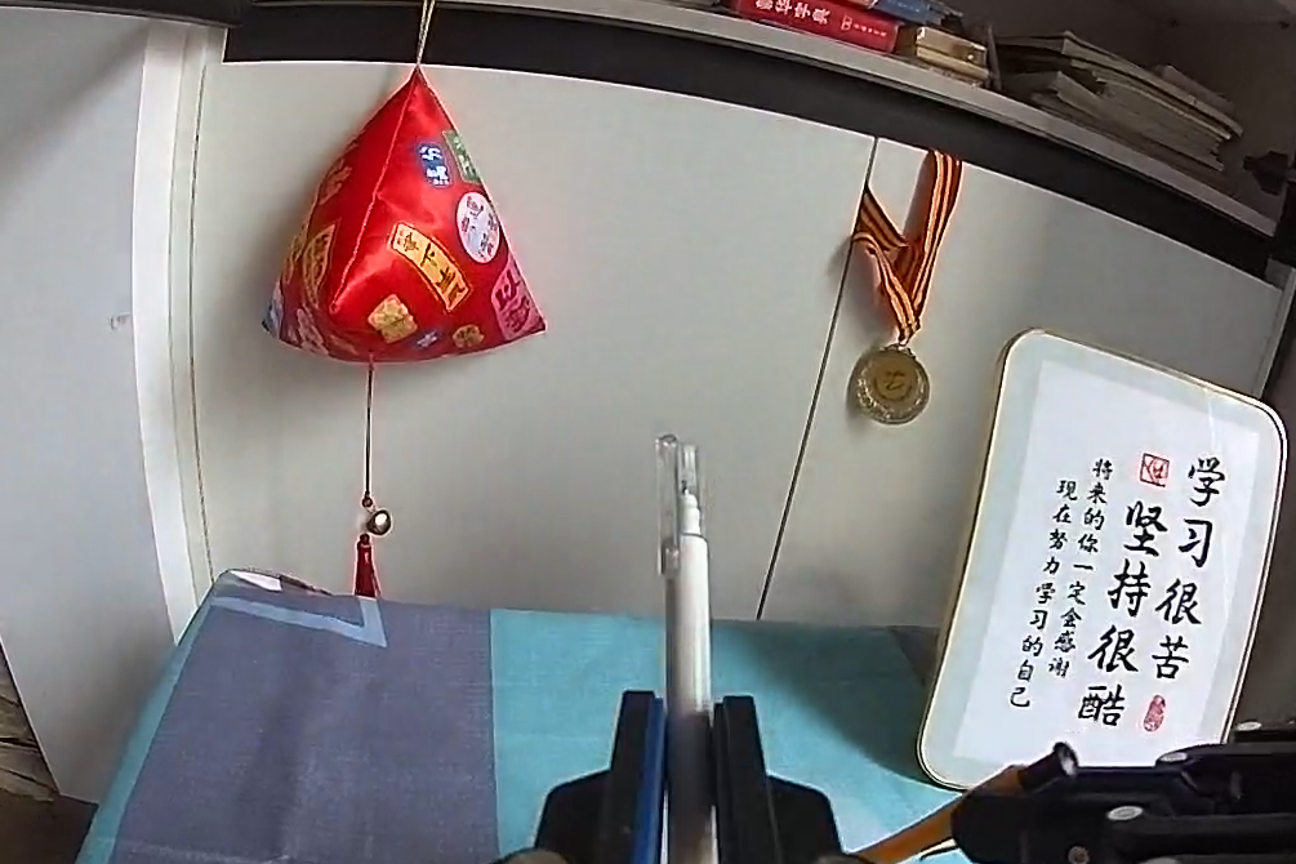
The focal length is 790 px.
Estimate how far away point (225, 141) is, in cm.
46.5
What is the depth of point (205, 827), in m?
0.26
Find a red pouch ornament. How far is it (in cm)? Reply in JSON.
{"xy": [404, 267], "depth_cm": 41.1}
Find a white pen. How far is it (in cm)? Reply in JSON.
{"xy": [690, 691], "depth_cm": 12.2}
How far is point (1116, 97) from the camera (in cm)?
68.0
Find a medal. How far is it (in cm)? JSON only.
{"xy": [890, 388], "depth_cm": 64.5}
